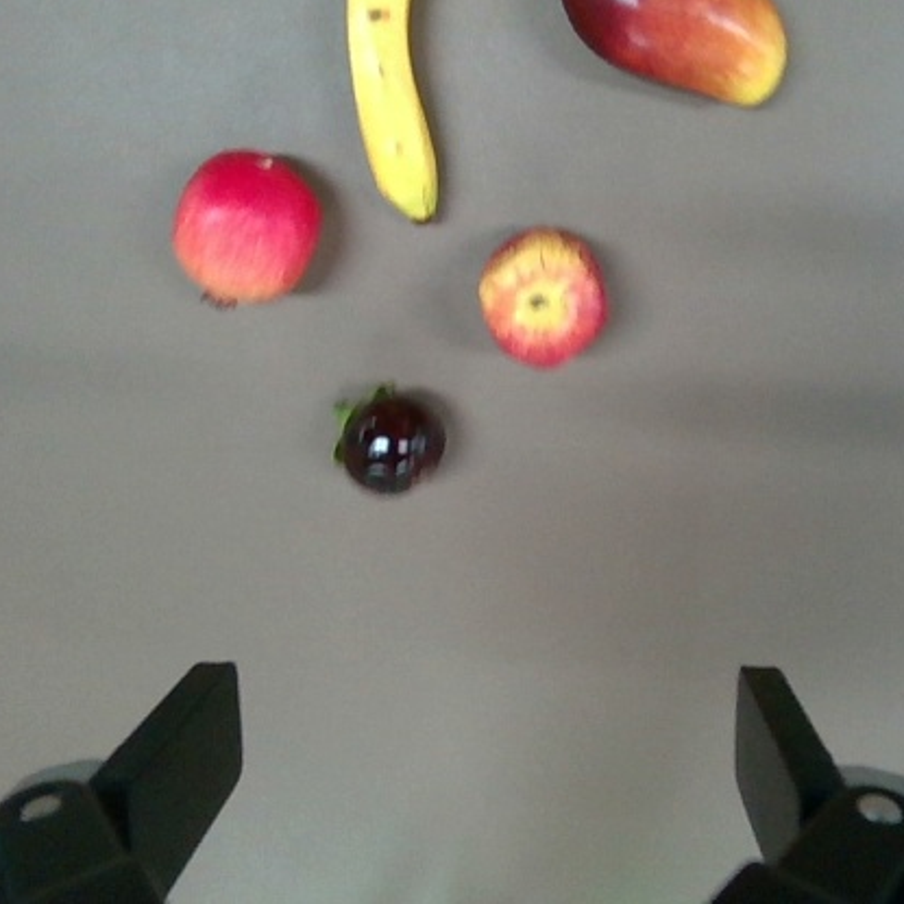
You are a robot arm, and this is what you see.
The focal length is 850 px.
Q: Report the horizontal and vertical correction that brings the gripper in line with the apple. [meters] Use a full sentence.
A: For a straight-on approach to the apple, shift the end effector 0.011 m right and 0.087 m up.
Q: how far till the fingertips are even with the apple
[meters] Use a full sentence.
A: The along-axis distance from the fingertips to the apple works out to 0.276 m.
